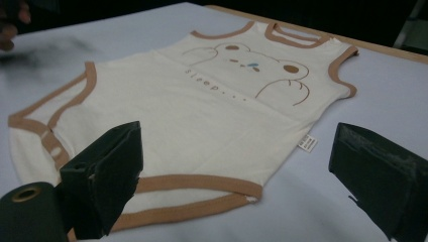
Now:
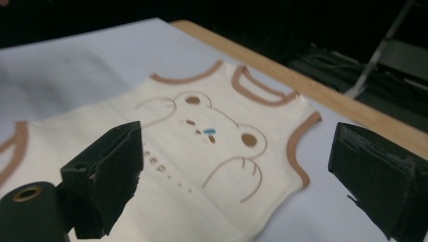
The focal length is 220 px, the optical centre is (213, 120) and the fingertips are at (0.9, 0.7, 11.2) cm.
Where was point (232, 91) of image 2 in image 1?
[267, 40]
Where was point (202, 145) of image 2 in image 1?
[248, 73]
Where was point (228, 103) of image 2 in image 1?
[265, 48]
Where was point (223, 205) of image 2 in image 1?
[277, 107]
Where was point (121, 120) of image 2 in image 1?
[170, 62]
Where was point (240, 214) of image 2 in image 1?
[295, 111]
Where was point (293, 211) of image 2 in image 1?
[344, 109]
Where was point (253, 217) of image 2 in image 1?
[307, 113]
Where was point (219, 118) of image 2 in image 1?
[259, 57]
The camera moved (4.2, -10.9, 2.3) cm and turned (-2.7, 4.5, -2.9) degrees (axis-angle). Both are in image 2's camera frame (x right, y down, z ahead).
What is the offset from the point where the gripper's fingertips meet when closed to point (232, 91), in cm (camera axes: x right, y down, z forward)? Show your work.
Match in image 1: (267, 40)
Lens distortion: small
Without the rotation = (267, 40) rotated by (2.7, -4.5, 2.9) degrees = (254, 32)
Shift in y = 32 - 91 = -59 px
Pixels from centre = 32 - 120 = -88 px
Depth = (focal length · move down - pixels from centre · move ahead) / shift = (220 · (-10.9) - (-88) · 2.3) / (-59) = (-2398 - (-202.4)) / (-59) = -2195.6 / (-59) = 37.2 cm
Right of the camera = (x - centre x) · depth / focal length = (232 - 213) · 37.2 / 220 = 3.2 cm
Down from the camera = (y - centre y) · depth / focal length = (91 - 120) · 37.2 / 220 = -4.9 cm
Offset = (right, down, depth) - fingertips = (3.2, -4.9, 37.2) - (0.9, 0.7, 11.2) = (2.3, -5.6, 26.0) cm
Between the fingers? no
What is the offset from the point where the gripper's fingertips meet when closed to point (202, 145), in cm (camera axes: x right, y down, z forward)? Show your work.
Match in image 1: (248, 73)
Lens distortion: small
Without the rotation = (248, 73) rotated by (2.7, -4.5, 2.9) degrees = (233, 64)
Shift in y = 64 - 145 = -81 px
Pixels from centre = 64 - 120 = -56 px
Depth = (focal length · move down - pixels from centre · move ahead) / shift = (220 · (-10.9) - (-56) · 2.3) / (-81) = (-2398 - (-128.8)) / (-81) = -2269.2 / (-81) = 28.0 cm
Right of the camera = (x - centre x) · depth / focal length = (202 - 213) · 28.0 / 220 = -1.4 cm
Down from the camera = (y - centre y) · depth / focal length = (145 - 120) · 28.0 / 220 = 3.2 cm
Offset = (right, down, depth) - fingertips = (-1.4, 3.2, 28.0) - (0.9, 0.7, 11.2) = (-2.3, 2.5, 16.8) cm
Between the fingers? no
